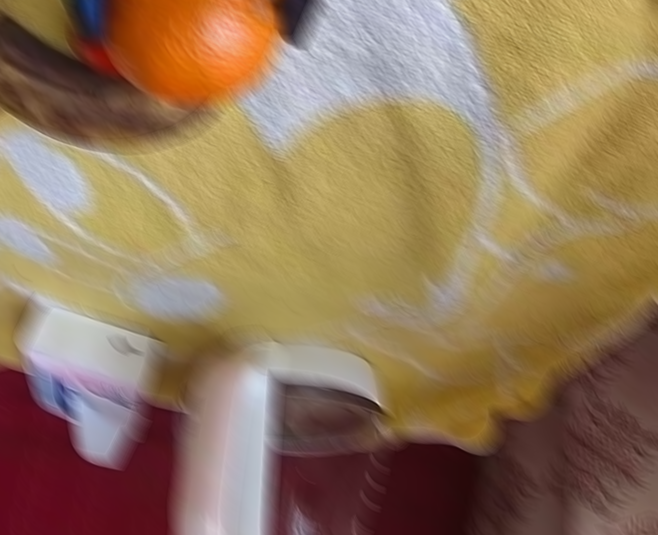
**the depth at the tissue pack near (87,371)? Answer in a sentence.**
The estimated depth of the tissue pack near (87,371) from the camera is 33.1 centimeters.

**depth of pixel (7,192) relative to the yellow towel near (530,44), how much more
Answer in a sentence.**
The extra depth of pixel (7,192) over the yellow towel near (530,44) is 7.0 centimeters.

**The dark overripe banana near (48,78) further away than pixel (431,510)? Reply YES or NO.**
NO.

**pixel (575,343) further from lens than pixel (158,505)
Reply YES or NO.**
NO.

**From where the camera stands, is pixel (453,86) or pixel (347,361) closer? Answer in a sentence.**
From the camera's viewpoint, the closer of pixel (453,86) and pixel (347,361) is pixel (453,86).

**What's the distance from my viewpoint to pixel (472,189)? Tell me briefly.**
The range from the camera to pixel (472,189) is 22.1 centimeters.

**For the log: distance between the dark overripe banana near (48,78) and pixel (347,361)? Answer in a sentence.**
Between the dark overripe banana near (48,78) and pixel (347,361), the distance is 26.9 centimeters.

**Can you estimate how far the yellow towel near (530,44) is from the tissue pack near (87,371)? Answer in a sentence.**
The distance separating the tissue pack near (87,371) and the yellow towel near (530,44) is roughly 32.3 centimeters.

